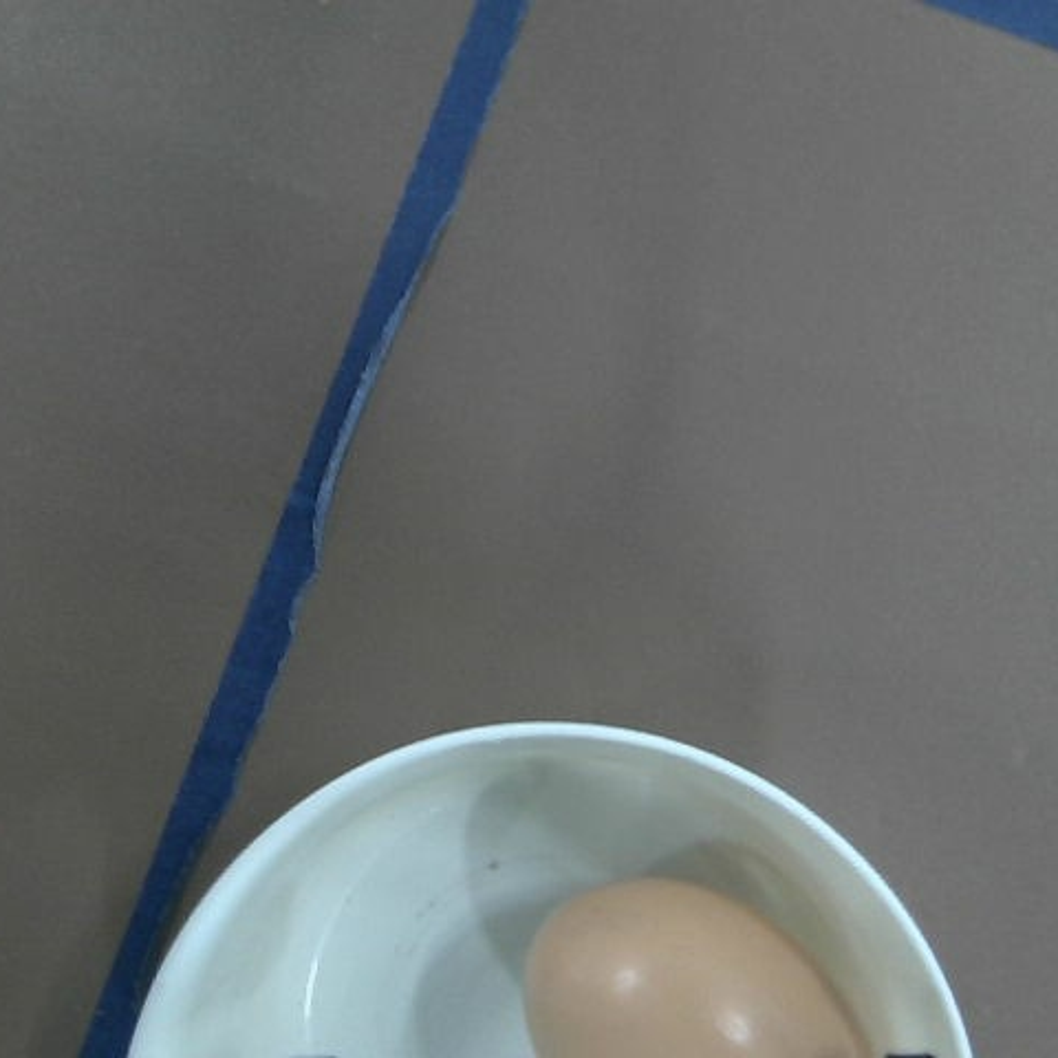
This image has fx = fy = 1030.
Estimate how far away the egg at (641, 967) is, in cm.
17.6
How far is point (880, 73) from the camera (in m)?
0.201
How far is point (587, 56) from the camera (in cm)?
20.1
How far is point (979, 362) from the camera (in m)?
0.198
